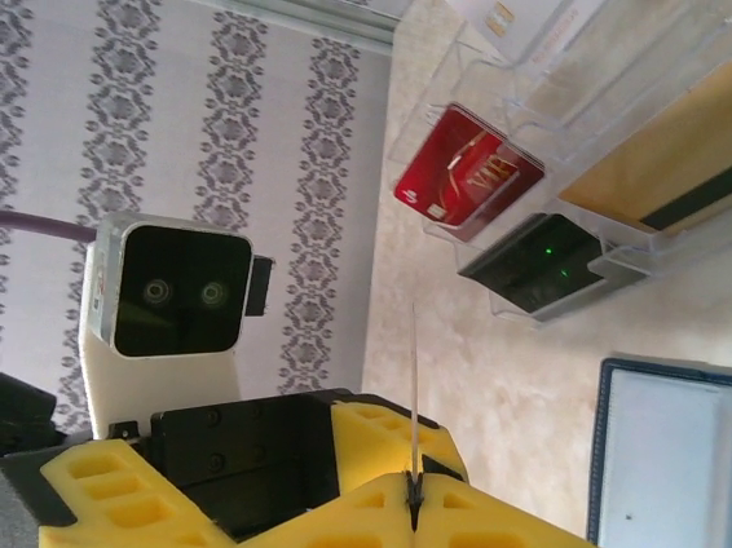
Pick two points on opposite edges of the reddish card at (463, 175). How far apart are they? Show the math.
Real size: about 5.3 cm
Edge pixels: (422, 147), (508, 205)
Apparent size = sqrt((508 - 422)^2 + (205 - 147)^2) = 104 px
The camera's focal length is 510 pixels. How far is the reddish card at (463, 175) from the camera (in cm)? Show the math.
Distance = focal length * real size / apparent size = 510 * 5.3 / 104 = 26.0 cm
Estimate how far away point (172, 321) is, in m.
0.162
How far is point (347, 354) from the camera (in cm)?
75.5
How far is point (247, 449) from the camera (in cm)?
17.5
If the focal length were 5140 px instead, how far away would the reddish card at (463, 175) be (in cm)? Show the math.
Distance = focal length * real size / apparent size = 5140 * 5.3 / 104 = 261.9 cm
